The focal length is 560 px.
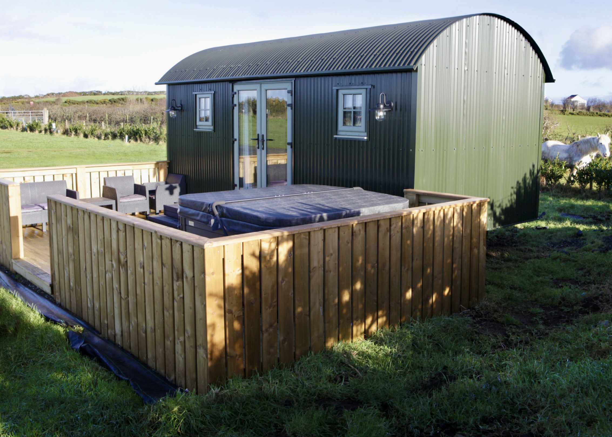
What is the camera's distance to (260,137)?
32.9 feet

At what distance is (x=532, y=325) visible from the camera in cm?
589

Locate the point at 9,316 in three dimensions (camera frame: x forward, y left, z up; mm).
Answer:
(5668, 3003, -997)

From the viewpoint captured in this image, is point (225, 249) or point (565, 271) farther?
point (565, 271)

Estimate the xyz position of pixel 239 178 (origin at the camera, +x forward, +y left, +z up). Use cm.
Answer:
(1062, 126, 76)

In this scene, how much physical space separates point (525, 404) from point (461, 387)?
1.42 ft

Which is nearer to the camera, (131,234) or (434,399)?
(434,399)

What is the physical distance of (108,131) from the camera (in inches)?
1355

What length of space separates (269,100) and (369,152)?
2344 mm

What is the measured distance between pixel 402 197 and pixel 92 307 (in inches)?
160

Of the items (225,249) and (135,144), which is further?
(135,144)

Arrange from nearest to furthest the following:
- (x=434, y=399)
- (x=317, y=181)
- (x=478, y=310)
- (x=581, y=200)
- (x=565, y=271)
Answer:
1. (x=434, y=399)
2. (x=478, y=310)
3. (x=565, y=271)
4. (x=317, y=181)
5. (x=581, y=200)

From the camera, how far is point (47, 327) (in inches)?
212

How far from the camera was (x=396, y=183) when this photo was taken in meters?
8.10

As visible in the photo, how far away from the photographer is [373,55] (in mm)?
8281

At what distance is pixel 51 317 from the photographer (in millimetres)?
5762

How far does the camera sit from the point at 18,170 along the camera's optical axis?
1020 centimetres

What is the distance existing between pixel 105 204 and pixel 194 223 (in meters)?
3.35

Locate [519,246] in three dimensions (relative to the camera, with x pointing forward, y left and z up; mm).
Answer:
(9477, -3615, -481)

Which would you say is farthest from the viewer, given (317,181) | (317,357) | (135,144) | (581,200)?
(135,144)

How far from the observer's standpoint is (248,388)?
13.3 ft

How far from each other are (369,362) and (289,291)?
3.00 feet

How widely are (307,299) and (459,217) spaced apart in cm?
231
